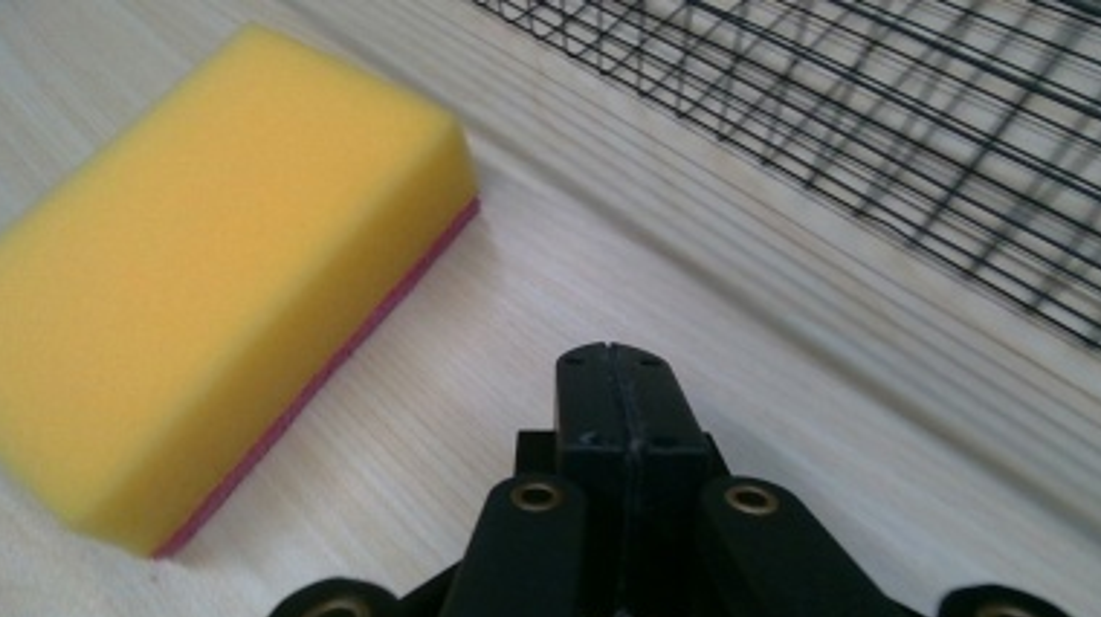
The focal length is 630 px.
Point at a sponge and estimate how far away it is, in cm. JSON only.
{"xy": [195, 276], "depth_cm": 12.8}
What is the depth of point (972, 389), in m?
0.130
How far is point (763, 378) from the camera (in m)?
0.136
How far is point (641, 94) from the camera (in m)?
0.173
